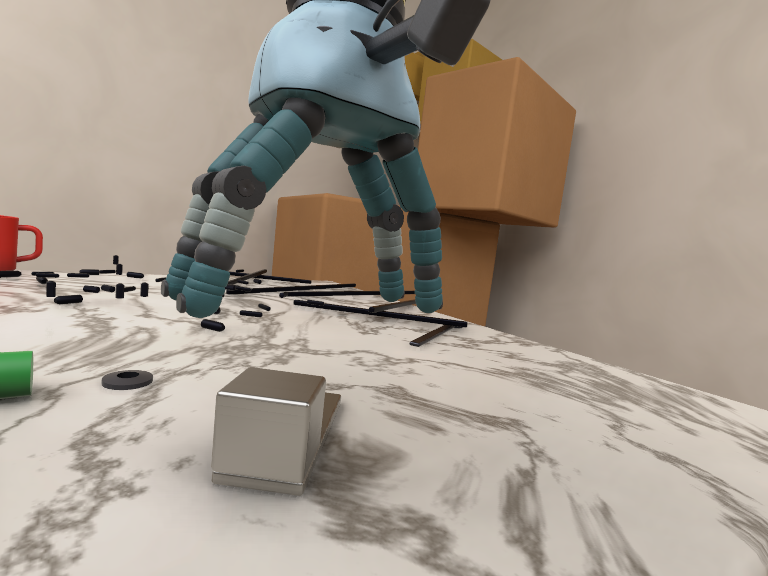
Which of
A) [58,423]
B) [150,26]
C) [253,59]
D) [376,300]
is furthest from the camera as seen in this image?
[253,59]

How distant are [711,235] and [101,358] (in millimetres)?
1959

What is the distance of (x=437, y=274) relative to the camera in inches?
9.62

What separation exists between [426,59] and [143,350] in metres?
2.103

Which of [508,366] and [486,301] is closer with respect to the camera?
[508,366]

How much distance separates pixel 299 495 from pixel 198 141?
6.436ft

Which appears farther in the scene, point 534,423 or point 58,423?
point 534,423

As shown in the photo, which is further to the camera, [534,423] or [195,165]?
[195,165]

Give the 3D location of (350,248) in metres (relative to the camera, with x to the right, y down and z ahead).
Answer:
(-0.133, -0.156, 1.636)

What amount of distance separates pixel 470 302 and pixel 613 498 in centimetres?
178.9

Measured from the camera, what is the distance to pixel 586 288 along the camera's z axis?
1.965 meters

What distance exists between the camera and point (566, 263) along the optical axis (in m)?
2.046

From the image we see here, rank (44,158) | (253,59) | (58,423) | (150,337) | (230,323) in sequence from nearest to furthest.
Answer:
(58,423) → (150,337) → (230,323) → (44,158) → (253,59)

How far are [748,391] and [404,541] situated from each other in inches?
73.22

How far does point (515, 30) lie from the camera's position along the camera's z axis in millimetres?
2310

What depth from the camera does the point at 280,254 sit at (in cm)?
196.8

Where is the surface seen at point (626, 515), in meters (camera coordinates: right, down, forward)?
(0.138, 0.130, 0.236)

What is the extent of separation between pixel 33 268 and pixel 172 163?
665 millimetres

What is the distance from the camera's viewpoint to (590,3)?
6.490 feet

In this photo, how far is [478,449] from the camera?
0.293 m

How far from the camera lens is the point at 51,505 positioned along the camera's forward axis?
0.191 metres

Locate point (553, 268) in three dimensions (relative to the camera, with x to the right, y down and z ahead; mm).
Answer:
(862, -99, 2100)

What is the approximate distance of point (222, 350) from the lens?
1.477 ft
